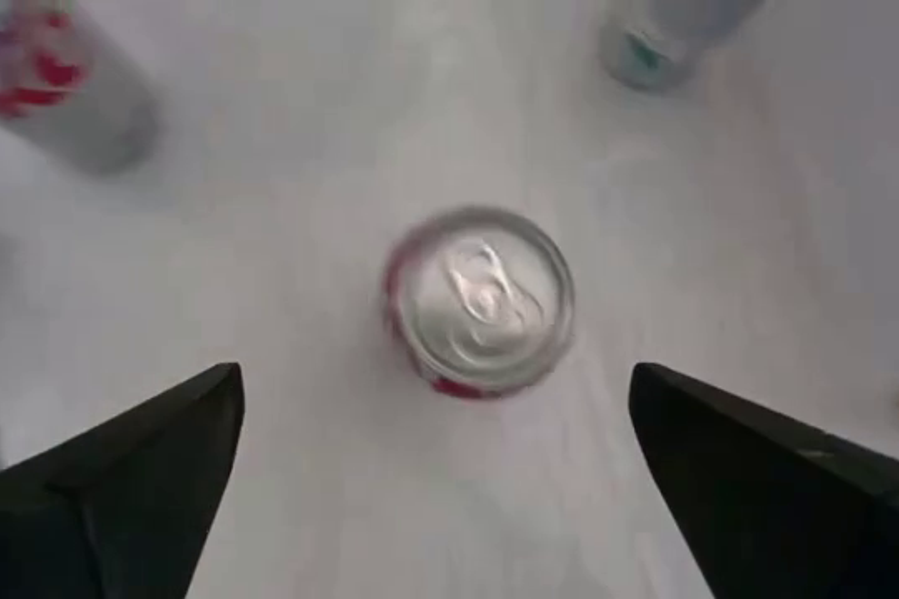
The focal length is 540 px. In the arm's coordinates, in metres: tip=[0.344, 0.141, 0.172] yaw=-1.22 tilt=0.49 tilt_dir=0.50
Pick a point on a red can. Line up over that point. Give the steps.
Red can: pixel (481, 303)
Spot straight below the gripper: (444, 383)
Gap right in the image ≈ 0.012 m
Gap up in the image ≈ 0.023 m
Image right, in the arm's axes = (cos(yaw), sin(yaw)) = (cos(-1.22), sin(-1.22)) = (0.344, -0.939)
Image up, in the arm's axes = (-sin(yaw), cos(yaw)) = (0.939, 0.344)
Move = gap right × image right + gap up × image up = 0.012 × (0.344, -0.939) + 0.023 × (0.939, 0.344) = (0.026, -0.003) m
Goal = tip + move = (0.344, 0.141) + (0.026, -0.003) = (0.370, 0.138) m
Length of the move = √(0.026² + (-0.003)²) = 0.026 m
Lined up to begin with (within 0.02 m)? 0.026 ≥ 0.02, so no
